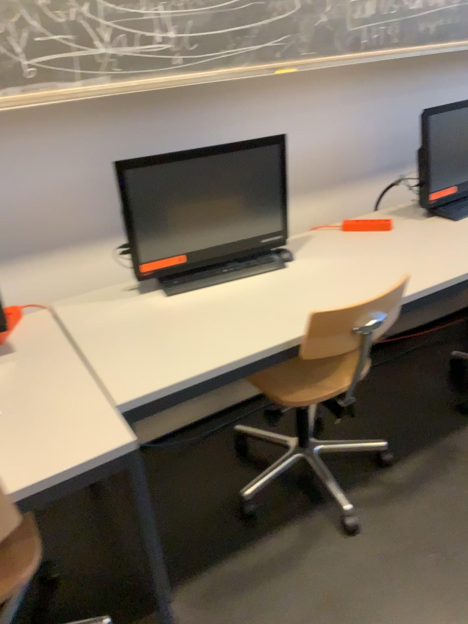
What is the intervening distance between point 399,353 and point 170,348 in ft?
5.11

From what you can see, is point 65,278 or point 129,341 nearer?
point 129,341

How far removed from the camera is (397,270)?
5.69 feet

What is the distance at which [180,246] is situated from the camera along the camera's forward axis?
1751mm

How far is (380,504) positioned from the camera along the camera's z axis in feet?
5.82

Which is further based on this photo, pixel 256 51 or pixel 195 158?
pixel 256 51

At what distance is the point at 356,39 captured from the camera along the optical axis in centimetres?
194

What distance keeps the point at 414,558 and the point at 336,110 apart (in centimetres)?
179

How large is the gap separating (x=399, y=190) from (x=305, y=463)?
1391 mm

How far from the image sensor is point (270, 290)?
1699mm

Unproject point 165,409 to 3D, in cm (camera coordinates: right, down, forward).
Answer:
(-29, 45, 225)

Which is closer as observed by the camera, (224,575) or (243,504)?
(224,575)

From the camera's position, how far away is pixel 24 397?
1.26 m

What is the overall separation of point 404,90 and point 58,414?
84.7 inches

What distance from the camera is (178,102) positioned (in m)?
1.94

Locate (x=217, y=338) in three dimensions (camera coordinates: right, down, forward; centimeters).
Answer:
(-4, 9, 143)

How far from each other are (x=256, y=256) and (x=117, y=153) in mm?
625

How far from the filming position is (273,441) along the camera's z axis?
2.06 m

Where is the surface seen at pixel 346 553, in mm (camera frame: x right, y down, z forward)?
(351, 770, 1621)

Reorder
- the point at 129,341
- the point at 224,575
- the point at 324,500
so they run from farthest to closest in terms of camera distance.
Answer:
the point at 324,500, the point at 224,575, the point at 129,341

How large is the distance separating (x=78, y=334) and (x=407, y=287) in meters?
0.98

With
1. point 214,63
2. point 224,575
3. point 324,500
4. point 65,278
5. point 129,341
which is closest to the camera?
point 129,341

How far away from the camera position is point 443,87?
2551mm
